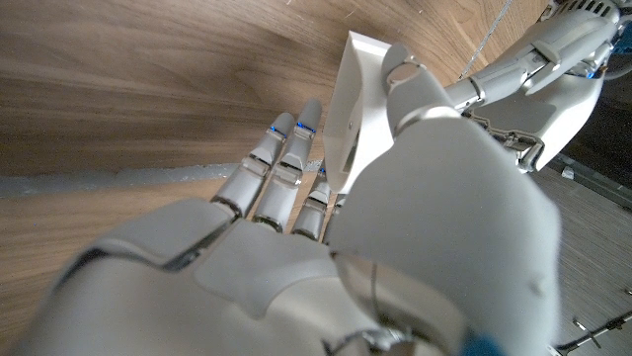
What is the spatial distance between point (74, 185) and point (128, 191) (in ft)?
0.113

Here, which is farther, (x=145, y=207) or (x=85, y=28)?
(x=145, y=207)

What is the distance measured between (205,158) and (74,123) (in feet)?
0.310

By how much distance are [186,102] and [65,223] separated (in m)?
0.143

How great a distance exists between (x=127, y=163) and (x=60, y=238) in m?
0.087

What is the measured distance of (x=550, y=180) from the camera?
151.4 centimetres

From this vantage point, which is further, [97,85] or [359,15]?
[359,15]

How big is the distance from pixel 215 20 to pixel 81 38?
0.273 ft

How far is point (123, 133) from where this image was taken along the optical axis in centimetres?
17.8

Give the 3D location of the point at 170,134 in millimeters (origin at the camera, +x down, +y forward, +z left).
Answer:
(-43, 199, 136)

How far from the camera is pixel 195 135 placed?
0.213 m

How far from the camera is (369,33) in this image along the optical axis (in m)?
0.265

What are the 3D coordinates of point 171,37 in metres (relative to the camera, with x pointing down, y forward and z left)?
(-0.101, 0.161, 0.109)

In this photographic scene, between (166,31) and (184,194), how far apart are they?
0.145m

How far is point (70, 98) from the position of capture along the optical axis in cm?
14.9

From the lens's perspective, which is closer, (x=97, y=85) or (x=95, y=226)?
(x=97, y=85)

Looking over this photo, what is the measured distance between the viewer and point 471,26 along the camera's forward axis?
0.386 meters

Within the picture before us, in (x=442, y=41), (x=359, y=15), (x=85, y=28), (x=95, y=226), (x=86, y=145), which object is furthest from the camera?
(x=442, y=41)

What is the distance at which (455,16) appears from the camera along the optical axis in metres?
0.344

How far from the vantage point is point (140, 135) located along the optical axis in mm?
186

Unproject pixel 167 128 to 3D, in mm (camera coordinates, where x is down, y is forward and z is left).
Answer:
(-47, 194, 135)

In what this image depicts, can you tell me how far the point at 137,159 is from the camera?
195 mm

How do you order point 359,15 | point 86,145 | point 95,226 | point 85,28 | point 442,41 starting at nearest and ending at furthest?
1. point 85,28
2. point 86,145
3. point 95,226
4. point 359,15
5. point 442,41
